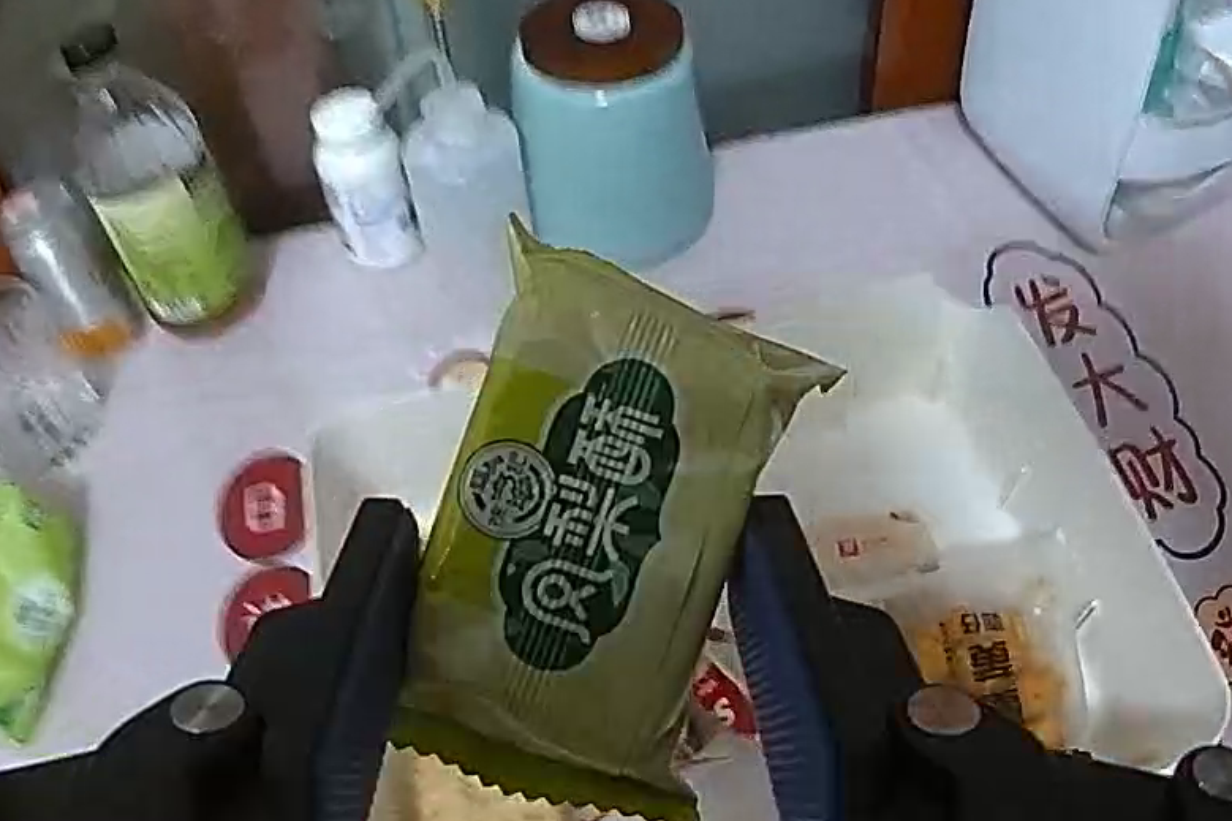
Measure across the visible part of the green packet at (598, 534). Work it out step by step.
True span ≈ 3.4 cm
Endpoints: (447, 486), (724, 575)
Span in the image = √((724 - 447)² + (575 - 486)²) = 291 px
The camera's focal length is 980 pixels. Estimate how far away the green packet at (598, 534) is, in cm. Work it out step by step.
Distance = focal length · true span / span in the image = 980 · 3.4 / 291 = 11.5 cm
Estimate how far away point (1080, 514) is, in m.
0.360
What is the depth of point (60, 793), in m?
0.066
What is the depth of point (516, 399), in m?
0.114
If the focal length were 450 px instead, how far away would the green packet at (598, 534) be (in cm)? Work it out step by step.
Distance = focal length · true span / span in the image = 450 · 3.4 / 291 = 5.3 cm
